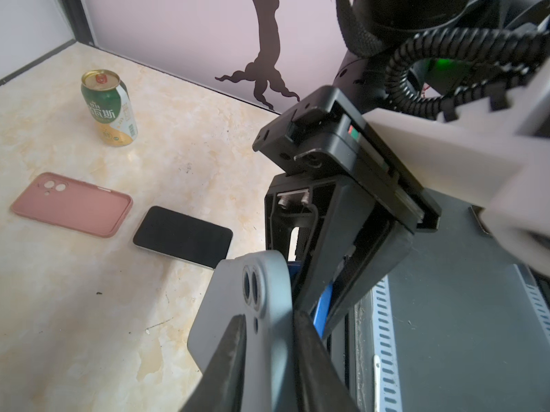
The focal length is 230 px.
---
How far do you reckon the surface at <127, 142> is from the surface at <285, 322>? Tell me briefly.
~48.2 cm
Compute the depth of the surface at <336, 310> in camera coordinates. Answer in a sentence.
I'd say 11.1 cm.
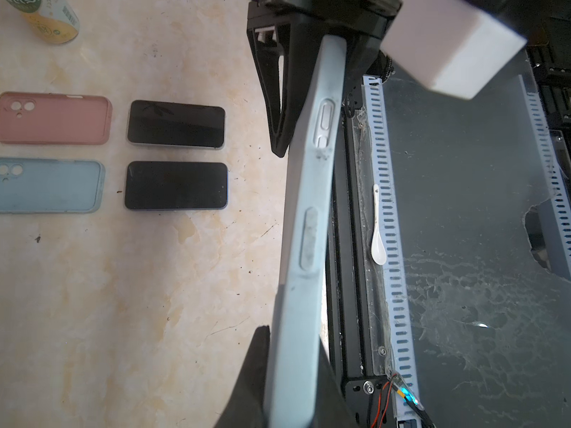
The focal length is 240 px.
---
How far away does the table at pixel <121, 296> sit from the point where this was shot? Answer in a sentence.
It's about 32.8 cm away.
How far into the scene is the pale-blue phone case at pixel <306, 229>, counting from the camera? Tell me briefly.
Estimated at 7.1 cm.
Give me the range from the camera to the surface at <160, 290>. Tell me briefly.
Approximately 33.8 cm.
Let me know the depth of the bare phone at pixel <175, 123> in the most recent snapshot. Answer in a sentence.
Its depth is about 37.8 cm.
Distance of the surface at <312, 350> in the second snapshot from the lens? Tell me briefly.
Close to 6.2 cm.
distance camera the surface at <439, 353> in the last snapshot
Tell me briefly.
Somewhere near 38.5 cm.
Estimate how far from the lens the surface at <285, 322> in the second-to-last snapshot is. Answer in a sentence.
It's 9.6 cm away.
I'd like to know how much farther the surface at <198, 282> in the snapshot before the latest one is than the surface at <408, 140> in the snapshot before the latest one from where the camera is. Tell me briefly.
26.2 cm.
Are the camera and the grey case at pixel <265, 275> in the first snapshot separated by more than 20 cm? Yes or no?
No.
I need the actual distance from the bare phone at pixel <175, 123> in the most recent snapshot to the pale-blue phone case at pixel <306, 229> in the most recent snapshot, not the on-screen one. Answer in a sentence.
The distance is about 38.5 cm.
